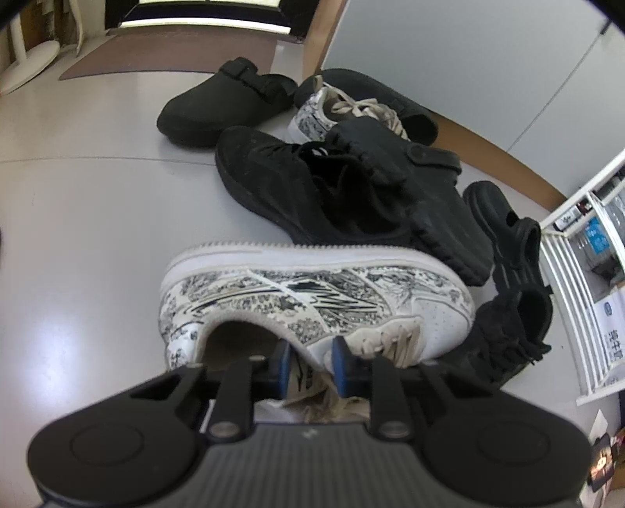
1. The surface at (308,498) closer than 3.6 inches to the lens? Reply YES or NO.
YES
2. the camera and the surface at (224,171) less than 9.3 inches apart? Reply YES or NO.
NO
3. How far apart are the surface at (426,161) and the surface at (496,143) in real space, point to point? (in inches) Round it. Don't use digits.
seventeen inches
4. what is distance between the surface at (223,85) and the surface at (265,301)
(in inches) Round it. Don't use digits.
fifteen inches
